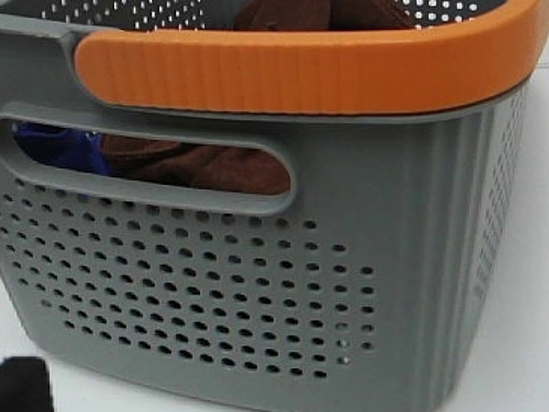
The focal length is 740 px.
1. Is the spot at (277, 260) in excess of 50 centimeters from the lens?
no
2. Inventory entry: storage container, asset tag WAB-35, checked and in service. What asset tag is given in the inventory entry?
WAB-35
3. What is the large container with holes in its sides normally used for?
Holding laundry or household items
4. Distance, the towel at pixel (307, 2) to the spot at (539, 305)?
26.1 centimeters
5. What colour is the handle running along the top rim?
The handle is orange.
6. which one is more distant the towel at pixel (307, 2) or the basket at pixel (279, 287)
the towel
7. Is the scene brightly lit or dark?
Brightly lit
